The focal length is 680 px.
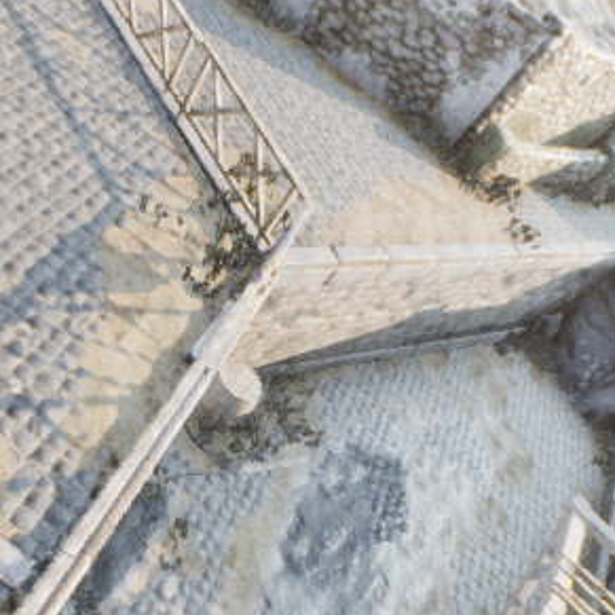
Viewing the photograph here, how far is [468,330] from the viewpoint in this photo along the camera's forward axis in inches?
768

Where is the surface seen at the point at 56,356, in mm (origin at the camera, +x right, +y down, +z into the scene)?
(-2909, 545, 7496)

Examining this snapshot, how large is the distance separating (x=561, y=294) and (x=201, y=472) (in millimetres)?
13148

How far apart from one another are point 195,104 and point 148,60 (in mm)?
1178

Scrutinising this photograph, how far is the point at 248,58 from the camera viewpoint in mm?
15843

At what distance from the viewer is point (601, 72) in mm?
19525

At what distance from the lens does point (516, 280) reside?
709 inches

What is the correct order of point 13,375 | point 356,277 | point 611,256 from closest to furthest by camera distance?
point 13,375, point 356,277, point 611,256

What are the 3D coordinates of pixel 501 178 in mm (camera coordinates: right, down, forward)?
(4484, -2871, 18904)

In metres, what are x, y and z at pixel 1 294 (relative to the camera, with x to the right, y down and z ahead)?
(-3.61, -0.17, 7.63)

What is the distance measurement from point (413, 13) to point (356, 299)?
722 centimetres

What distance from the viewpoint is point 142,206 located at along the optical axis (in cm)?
1015

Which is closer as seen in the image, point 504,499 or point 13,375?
point 13,375

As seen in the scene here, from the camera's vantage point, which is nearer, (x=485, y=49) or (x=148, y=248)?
(x=148, y=248)

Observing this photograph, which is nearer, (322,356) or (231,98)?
(231,98)

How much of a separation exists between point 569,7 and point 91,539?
22.3 m

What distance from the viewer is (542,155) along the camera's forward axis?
19.4 meters

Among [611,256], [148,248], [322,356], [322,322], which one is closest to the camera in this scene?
[148,248]

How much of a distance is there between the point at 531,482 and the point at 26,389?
1404 centimetres

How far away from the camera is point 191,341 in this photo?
8981 mm

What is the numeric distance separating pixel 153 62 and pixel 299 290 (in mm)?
4861

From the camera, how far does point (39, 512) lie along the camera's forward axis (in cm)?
605

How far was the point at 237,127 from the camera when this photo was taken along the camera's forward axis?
13561mm
